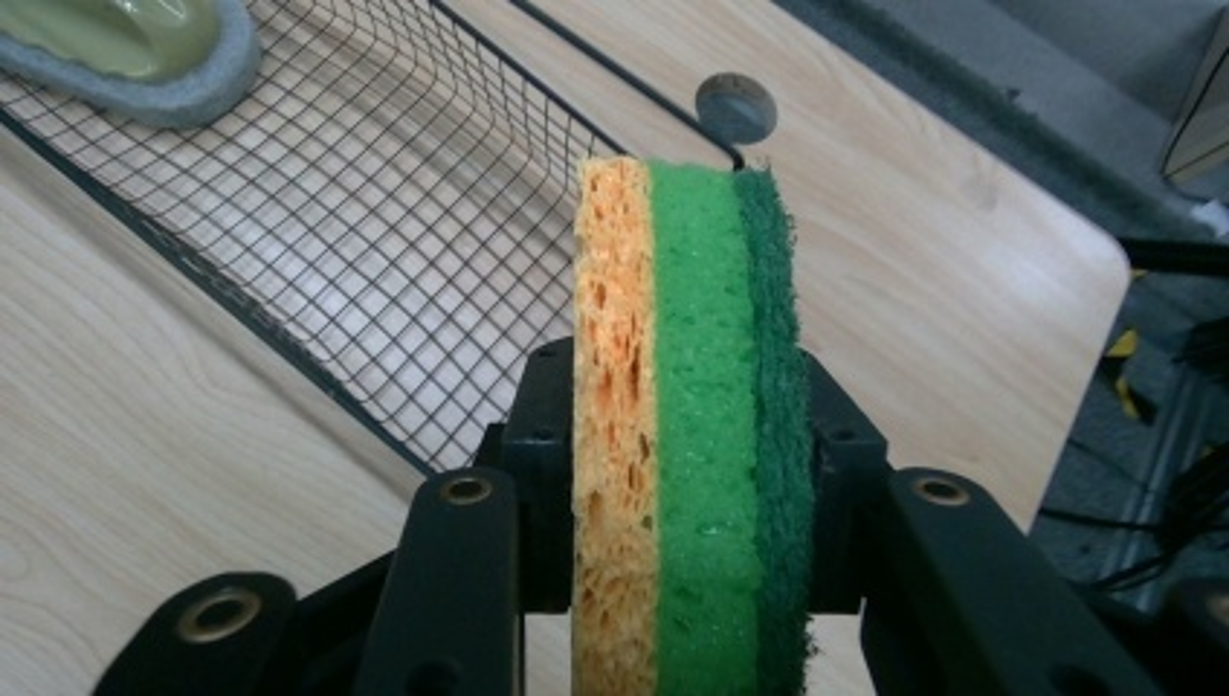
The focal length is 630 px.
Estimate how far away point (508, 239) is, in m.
0.316
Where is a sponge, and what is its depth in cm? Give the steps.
Pixel: (694, 500)
Edge pixels: (575, 424), (807, 424)
Apparent size = 807 - 575 = 232 px
True size: about 2.5 cm
Distance = focal length * true size / apparent size = 630 * 2.5 / 232 = 6.8 cm
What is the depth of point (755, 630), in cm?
6.5
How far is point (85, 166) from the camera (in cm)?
29.0
